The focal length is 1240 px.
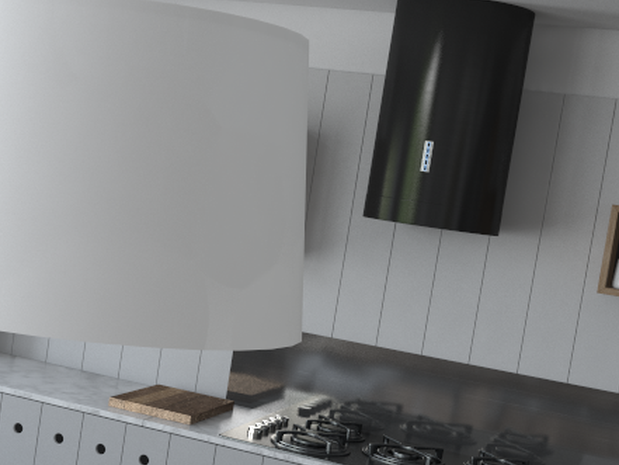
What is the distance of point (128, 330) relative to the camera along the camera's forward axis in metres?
1.02

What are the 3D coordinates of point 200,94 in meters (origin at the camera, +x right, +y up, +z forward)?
(-0.09, 0.12, 1.05)

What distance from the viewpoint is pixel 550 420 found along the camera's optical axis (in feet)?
13.3

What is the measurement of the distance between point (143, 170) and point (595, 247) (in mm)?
3169

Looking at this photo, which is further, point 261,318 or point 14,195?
point 261,318

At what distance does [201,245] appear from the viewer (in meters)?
1.05

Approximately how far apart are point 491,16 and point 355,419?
1.40 metres

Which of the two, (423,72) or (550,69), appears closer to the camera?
(423,72)

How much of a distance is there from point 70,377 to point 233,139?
3.43 meters

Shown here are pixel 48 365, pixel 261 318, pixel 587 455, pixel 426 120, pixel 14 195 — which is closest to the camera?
pixel 14 195

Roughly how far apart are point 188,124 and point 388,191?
2788 mm

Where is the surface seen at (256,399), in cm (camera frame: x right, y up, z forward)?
(-19, -58, 434)

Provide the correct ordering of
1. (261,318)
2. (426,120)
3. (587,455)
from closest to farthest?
1. (261,318)
2. (426,120)
3. (587,455)

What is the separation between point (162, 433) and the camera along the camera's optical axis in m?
3.83

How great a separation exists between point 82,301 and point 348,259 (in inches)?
128

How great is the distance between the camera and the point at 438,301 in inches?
164

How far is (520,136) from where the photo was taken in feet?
13.4

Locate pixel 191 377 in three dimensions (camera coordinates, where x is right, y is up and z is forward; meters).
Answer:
(-0.42, -0.52, 4.41)

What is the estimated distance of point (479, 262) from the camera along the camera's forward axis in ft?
13.6

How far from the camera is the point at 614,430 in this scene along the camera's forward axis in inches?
158

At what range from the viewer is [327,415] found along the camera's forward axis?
14.0 feet

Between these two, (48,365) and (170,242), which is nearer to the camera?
(170,242)

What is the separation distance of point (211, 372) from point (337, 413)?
473 mm
